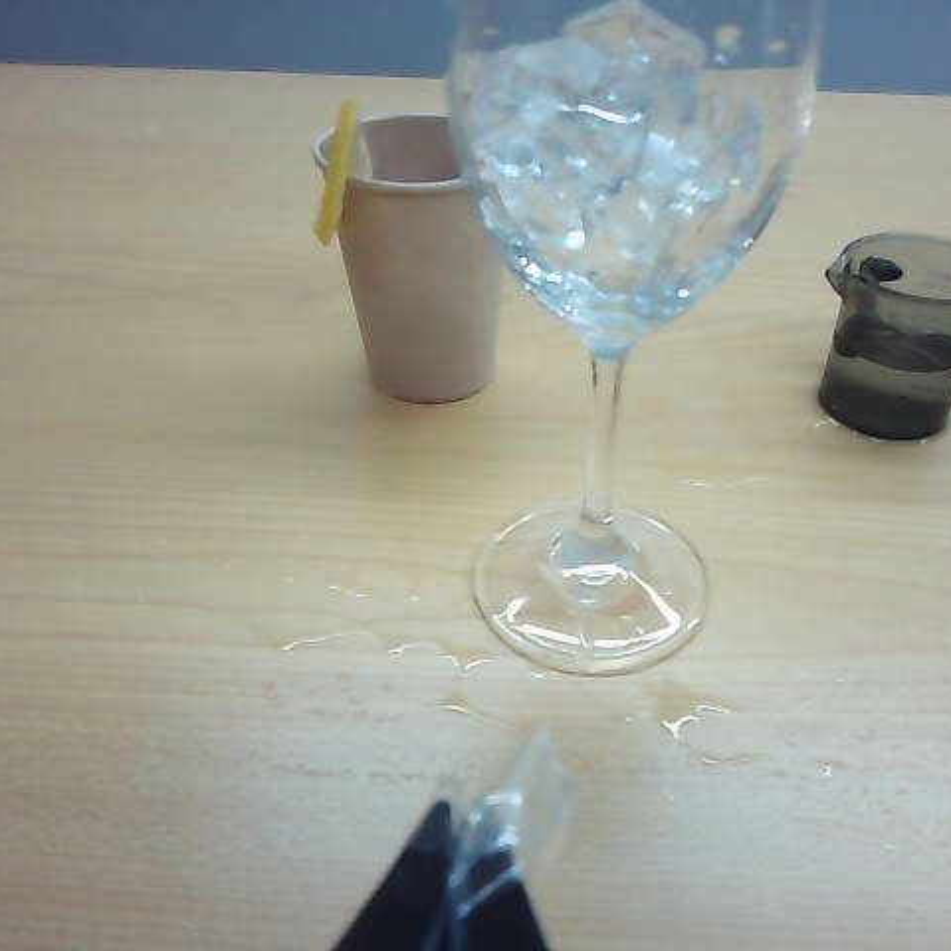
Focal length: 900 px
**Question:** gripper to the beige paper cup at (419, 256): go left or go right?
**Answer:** left

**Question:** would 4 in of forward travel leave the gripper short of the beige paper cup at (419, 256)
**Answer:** yep

